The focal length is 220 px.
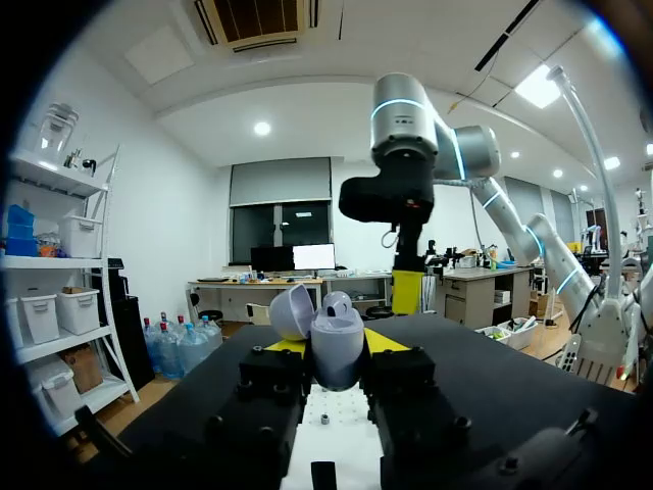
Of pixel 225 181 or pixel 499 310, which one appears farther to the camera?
pixel 225 181

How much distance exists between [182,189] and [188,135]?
0.672 m

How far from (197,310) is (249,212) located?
5.264 feet

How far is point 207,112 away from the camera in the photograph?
155.0 centimetres

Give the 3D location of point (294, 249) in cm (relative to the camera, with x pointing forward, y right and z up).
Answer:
(265.9, -52.7, -0.4)

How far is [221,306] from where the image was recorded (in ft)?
9.011

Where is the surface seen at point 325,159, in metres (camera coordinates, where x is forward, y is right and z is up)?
(3.037, -0.157, 1.346)

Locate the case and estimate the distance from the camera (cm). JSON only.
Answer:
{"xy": [336, 347], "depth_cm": 9.1}

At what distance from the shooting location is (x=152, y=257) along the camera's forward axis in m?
1.560

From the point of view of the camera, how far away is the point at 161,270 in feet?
5.564

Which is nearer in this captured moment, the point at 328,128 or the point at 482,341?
the point at 482,341

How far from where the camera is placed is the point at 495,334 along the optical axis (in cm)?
129.7

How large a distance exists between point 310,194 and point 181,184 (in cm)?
180.4

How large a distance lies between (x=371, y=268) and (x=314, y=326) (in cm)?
288.2

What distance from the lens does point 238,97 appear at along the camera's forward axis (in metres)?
1.467

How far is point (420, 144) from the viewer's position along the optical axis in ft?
0.755

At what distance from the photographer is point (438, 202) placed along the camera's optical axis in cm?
277.4

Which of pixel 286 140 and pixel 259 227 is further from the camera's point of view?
pixel 259 227
